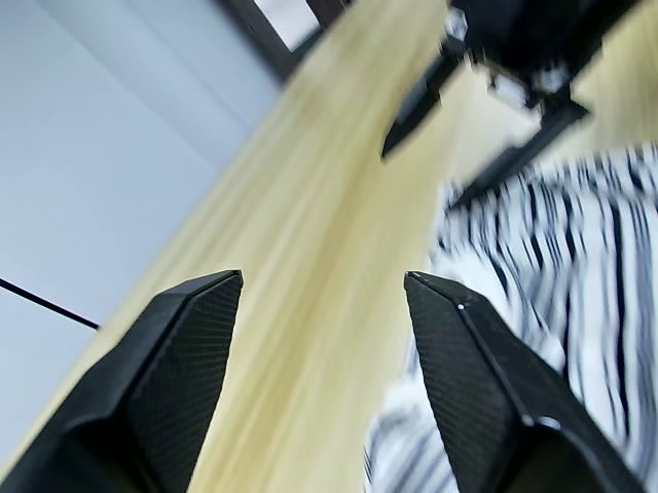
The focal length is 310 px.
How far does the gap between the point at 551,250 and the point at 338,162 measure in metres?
0.360

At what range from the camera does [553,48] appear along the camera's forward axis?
163mm

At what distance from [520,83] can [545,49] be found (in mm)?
19

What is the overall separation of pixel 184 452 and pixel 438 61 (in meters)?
0.248

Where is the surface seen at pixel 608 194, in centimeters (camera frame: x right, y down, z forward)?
(17.0, -4.3, 19.1)

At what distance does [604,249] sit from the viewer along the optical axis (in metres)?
0.172

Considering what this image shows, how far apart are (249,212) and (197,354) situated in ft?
1.945

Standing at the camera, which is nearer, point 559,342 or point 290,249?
point 559,342

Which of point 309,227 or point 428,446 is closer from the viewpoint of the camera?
point 428,446

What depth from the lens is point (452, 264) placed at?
0.229 metres

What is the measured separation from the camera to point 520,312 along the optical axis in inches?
6.99

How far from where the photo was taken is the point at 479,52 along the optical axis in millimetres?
185

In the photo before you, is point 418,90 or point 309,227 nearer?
point 418,90

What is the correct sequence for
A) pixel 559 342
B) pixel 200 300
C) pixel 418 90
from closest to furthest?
pixel 200 300 < pixel 559 342 < pixel 418 90

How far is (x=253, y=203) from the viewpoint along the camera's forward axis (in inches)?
25.61

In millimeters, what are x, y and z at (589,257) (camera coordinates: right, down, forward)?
(144, -4, 174)

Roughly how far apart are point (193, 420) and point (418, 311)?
64 millimetres

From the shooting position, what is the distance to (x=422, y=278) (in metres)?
0.087

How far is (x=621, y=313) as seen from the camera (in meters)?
0.149

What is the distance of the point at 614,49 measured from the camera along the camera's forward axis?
0.268m

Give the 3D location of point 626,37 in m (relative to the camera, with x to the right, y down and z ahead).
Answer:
(0.262, -0.202, 0.267)

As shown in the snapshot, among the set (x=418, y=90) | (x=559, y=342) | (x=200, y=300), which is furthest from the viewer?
(x=418, y=90)
